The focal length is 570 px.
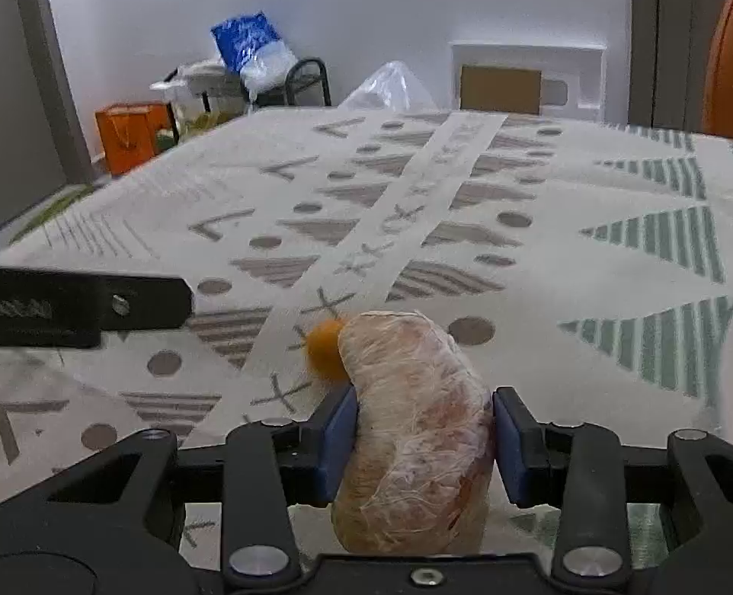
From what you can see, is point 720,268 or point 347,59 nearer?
point 720,268

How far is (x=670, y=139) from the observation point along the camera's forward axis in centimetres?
36.3

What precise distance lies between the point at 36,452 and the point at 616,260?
27.7cm

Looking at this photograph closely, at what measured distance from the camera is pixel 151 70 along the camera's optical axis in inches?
87.19

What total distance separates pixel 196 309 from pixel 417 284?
104mm

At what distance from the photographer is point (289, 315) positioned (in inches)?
9.77

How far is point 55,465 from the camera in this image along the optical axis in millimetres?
202

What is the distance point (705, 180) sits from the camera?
0.990 feet

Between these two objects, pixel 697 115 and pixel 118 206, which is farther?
pixel 697 115

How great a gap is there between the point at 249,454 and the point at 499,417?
0.056 metres

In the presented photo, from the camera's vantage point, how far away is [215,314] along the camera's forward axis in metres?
0.257

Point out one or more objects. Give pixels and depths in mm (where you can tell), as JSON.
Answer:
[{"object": "peeled pomelo segment", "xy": [415, 429], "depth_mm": 117}, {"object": "small orange kumquat", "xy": [325, 349]}]

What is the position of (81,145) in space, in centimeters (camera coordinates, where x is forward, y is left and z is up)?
(247.9, 141.6, 71.6)

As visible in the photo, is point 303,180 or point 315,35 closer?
point 303,180

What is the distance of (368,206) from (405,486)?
242 mm

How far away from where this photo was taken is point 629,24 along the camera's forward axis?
1298 mm

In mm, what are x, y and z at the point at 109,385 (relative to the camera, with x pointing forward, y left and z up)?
(237, 117, -41)

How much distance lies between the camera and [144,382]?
238 millimetres
